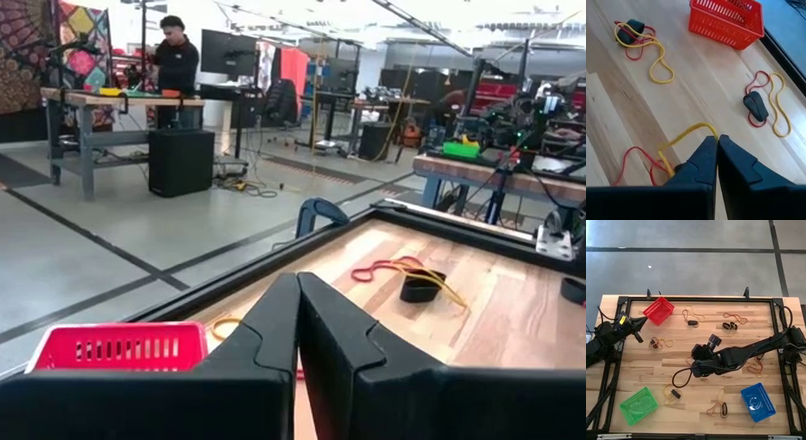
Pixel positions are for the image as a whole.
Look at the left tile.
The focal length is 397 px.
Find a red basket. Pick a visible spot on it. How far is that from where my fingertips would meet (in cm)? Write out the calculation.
Where the fingertips would meet: at (300, 293), depth ≈ 11.0 cm
Red basket: at (115, 346), depth ≈ 29.0 cm
Ahead = object depth - fingertip depth = 29.0 - 11.0 = 18.0 cm
Right of the fingertips ≈ -11.9 cm
Down from the fingertips ≈ 7.1 cm
Straight-line distance = √(ahead² + right² + down²) = √(18.0² + (-11.9)² + 7.1²) = 22.7 cm
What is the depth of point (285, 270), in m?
0.540
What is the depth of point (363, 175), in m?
5.071
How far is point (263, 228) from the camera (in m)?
3.156
